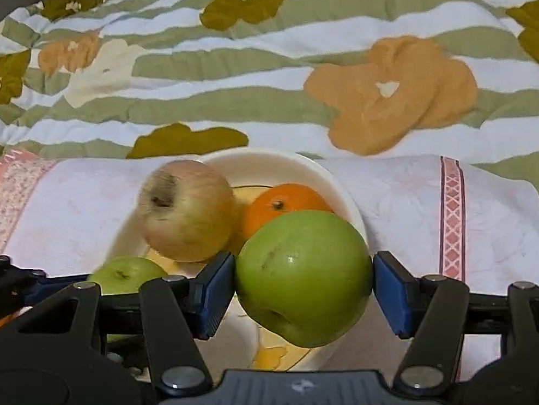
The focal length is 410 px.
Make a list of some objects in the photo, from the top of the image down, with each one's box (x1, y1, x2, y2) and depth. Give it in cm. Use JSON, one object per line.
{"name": "white plate", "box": [107, 148, 367, 380], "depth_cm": 24.5}
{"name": "orange fruit", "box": [240, 183, 332, 240], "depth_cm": 25.5}

